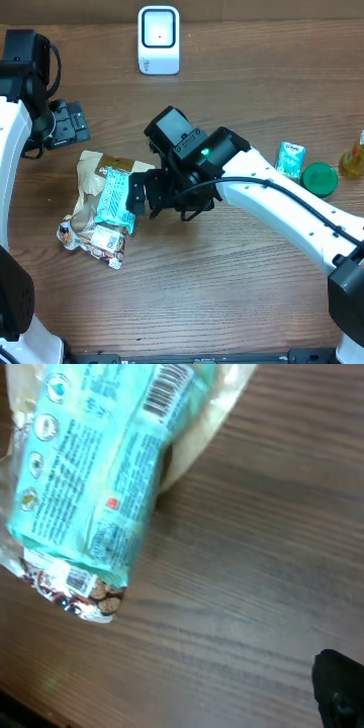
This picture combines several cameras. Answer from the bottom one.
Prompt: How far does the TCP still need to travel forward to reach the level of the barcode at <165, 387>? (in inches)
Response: The barcode at <165, 387> is 3.5 inches ahead.

